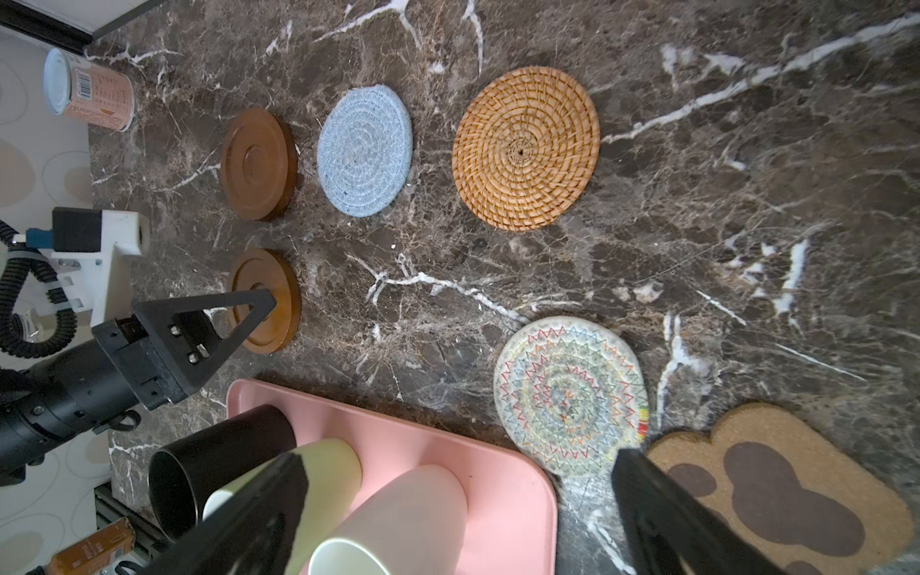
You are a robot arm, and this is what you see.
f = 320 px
Prompt: The whitish woven round coaster located at (x=365, y=136) is the target. How far do I shift sideways and vertically to align? Roughly is fine.
Response: Left: 85 mm, up: 70 mm.

Prompt: How far laterally do the gripper fingers have to travel to be aligned with the orange rattan coaster located at (x=528, y=134)? Roughly is fine.
Response: Right: 48 mm.

Prompt: Vertically, in the gripper's view, how far is the orange rattan coaster located at (x=528, y=134) from the jaws' center line? Roughly is fine.
Response: Up: 75 mm.

Prompt: Along the gripper's pointing direction, how far is the fingertip plane from the orange rattan coaster located at (x=528, y=134)? Roughly is fine.
Response: 188 mm.

Prompt: how far do the fingers have to go forward to get to the whitish woven round coaster located at (x=365, y=136)
Roughly is fine.
Response: 248 mm.

